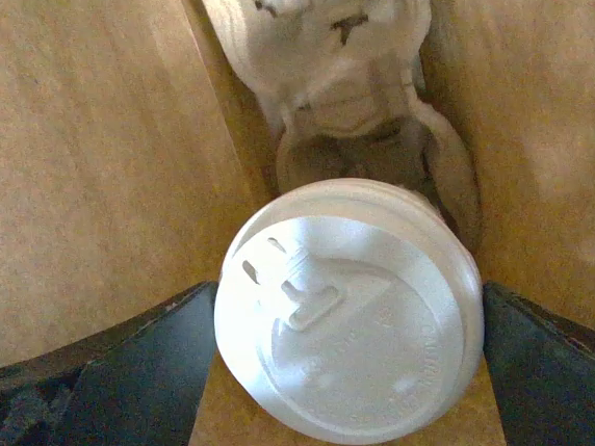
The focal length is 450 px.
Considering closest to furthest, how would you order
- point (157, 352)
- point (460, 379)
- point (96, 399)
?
1. point (96, 399)
2. point (157, 352)
3. point (460, 379)

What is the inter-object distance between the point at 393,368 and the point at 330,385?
2.1 centimetres

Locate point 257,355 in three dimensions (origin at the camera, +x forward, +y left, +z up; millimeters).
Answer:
(144, 12, -42)

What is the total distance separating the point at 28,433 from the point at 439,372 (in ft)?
0.333

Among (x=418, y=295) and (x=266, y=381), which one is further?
(x=266, y=381)

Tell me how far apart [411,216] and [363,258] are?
18mm

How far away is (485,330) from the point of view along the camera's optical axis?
13.0 centimetres

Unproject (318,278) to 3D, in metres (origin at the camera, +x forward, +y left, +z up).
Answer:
(0.132, -0.007, -0.016)

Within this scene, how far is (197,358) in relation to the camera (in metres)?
0.129

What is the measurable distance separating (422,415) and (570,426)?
2.33 inches

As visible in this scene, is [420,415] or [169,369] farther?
[420,415]

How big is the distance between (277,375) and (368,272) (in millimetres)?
47

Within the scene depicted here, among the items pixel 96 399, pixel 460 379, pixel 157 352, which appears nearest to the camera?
pixel 96 399

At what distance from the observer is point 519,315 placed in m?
0.104

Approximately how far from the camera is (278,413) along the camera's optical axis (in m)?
0.149

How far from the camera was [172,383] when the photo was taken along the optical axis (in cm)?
11.2

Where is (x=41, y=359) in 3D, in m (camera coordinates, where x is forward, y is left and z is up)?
(0.088, 0.047, -0.025)

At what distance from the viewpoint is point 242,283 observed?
139mm

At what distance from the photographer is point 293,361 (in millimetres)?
142

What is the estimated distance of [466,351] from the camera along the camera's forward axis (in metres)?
0.125

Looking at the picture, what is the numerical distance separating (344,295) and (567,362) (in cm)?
6.4

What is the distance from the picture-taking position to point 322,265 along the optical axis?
131 mm
